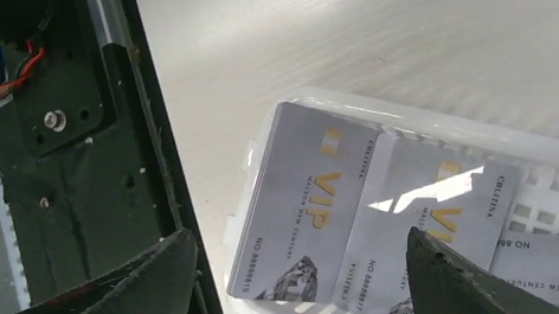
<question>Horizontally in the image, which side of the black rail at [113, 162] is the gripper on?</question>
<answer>right</answer>
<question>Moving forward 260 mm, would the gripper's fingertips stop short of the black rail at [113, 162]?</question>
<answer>No</answer>
